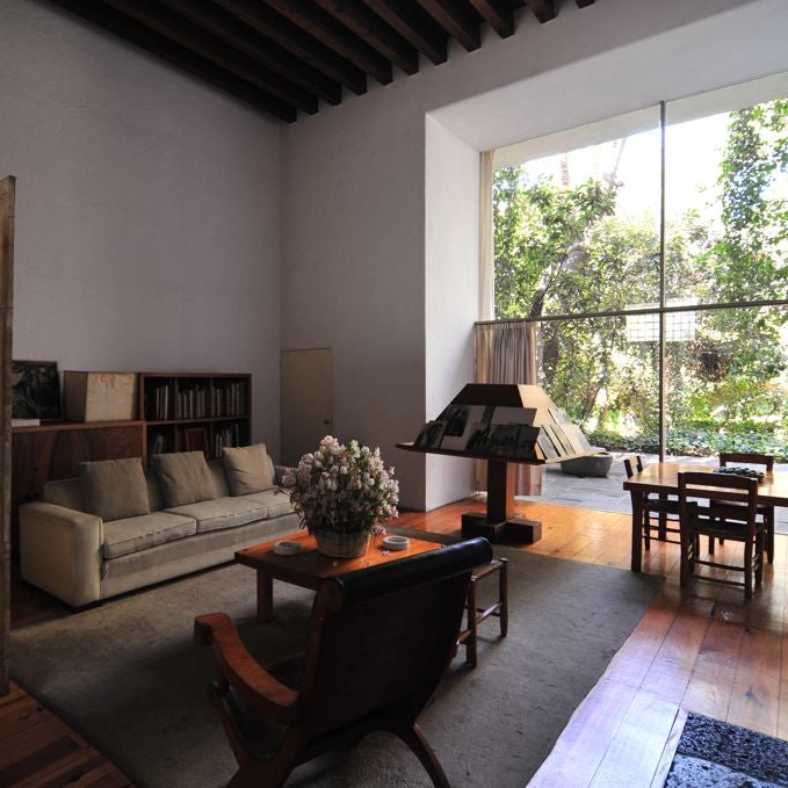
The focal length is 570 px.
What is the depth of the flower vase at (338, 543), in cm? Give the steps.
Edge pixels: (312, 536), (371, 537)
Actual size ~ 32.7 cm
Size in pixels = sqrt((371 - 312)**2 + (537 - 536)**2) = 59 px
Distance from the camera = focal length * actual size / size in pixels = 570 * 32.7 / 59 = 315.9 cm
